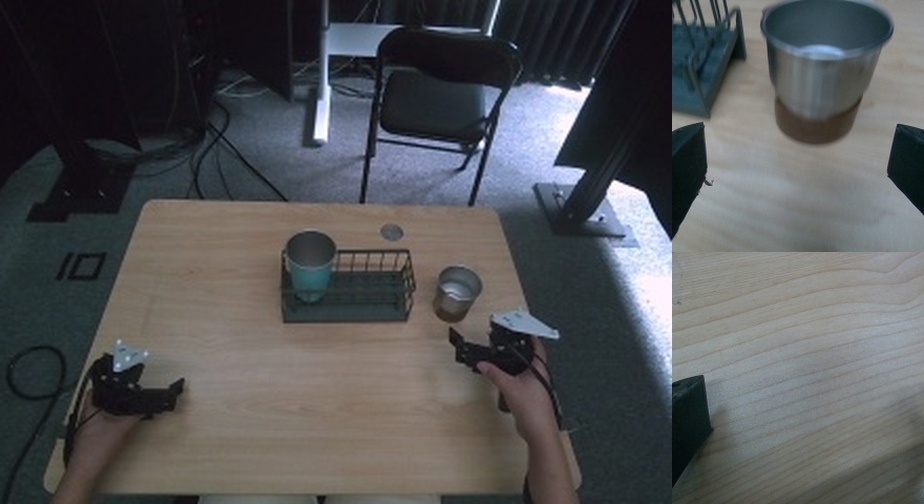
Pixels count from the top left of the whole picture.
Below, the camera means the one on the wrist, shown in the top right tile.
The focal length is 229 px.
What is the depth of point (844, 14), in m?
0.161
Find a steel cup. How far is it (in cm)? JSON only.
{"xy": [825, 67], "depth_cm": 11.9}
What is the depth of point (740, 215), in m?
0.148
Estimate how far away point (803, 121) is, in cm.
16.1
